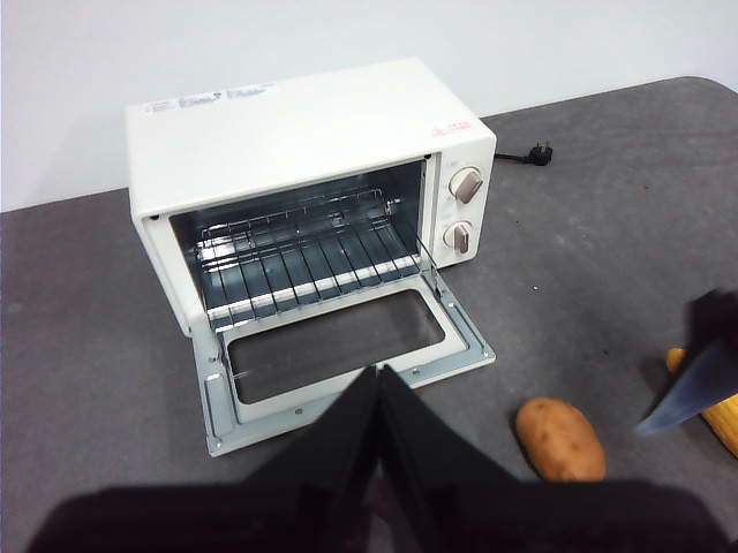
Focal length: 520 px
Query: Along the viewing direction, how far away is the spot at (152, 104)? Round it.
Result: approximately 59 cm
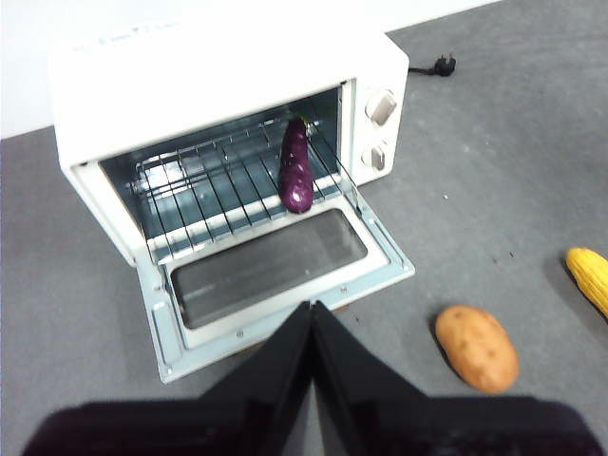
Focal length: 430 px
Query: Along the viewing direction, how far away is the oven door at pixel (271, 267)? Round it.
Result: approximately 55 cm
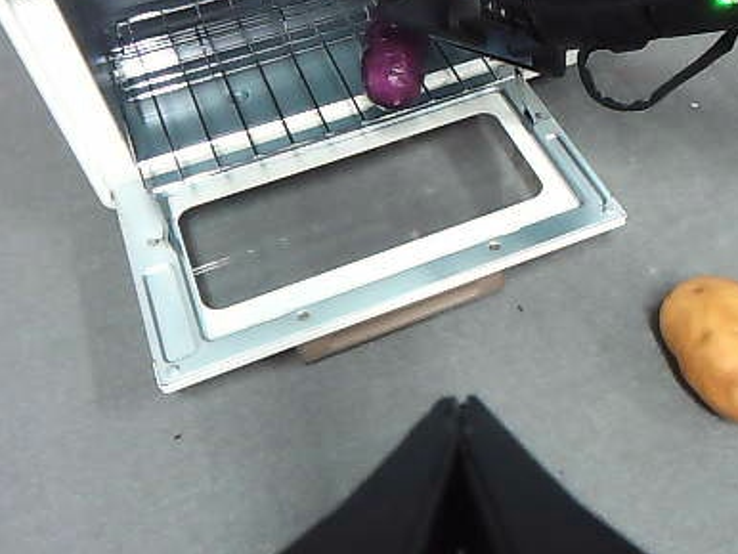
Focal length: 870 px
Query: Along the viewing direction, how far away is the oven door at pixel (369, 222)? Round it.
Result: approximately 60 cm
